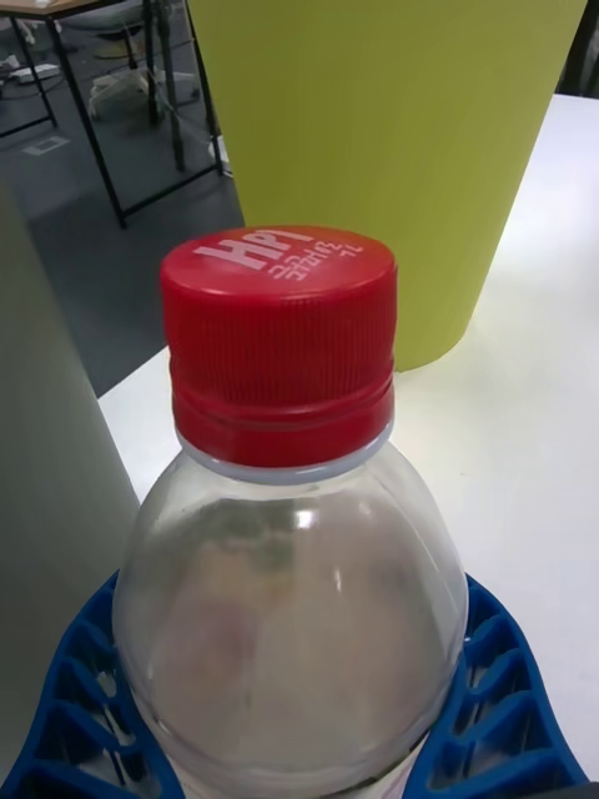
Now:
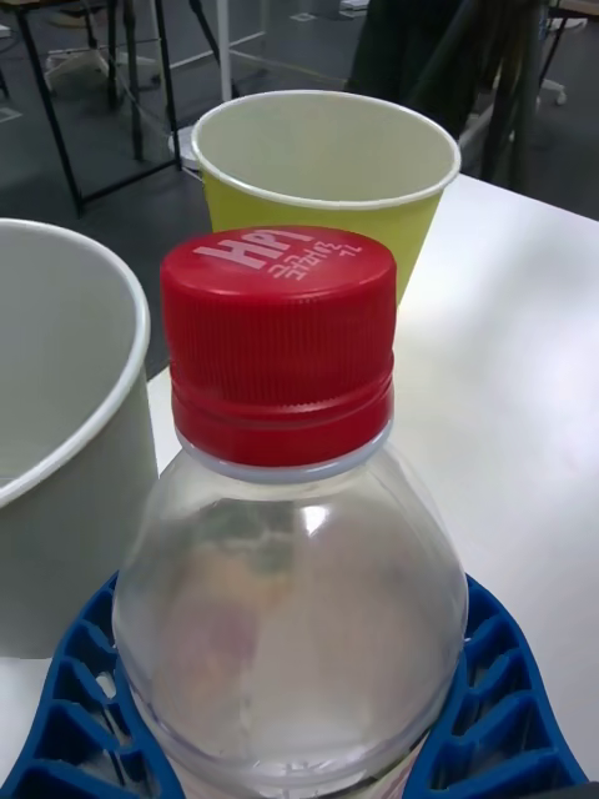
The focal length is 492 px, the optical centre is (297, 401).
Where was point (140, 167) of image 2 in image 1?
[180, 176]
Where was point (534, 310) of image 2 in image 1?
out of view
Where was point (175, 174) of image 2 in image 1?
[215, 178]
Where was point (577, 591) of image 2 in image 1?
out of view
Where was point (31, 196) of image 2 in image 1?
[75, 214]
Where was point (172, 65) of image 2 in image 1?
[210, 76]
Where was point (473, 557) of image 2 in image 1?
out of view
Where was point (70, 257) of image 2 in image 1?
out of view
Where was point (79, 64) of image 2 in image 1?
[121, 87]
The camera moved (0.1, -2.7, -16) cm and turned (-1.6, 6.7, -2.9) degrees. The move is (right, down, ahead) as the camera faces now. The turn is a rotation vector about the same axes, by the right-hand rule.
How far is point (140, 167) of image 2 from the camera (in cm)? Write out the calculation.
Same point in image 1: (180, 176)
Lens distortion: small
With the camera's turn undone = (180, 176) rotated by (1.6, -6.7, 2.9) degrees = (128, 144)
Disparity in y = 144 - 167 = -23 px
Pixels from centre = 144 - 401 = -257 px
Depth = (focal length · move down - pixels from centre · move ahead) / disparity = (492 · (-2.7) - (-257) · (-16)) / (-23) = (-1328.4 - 4112) / (-23) = -5440.4 / (-23) = 236.5 cm
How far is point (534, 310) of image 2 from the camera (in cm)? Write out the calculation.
Same point in image 1: out of view, so can't triangulate
Depth by eye ≈ 62.1 cm
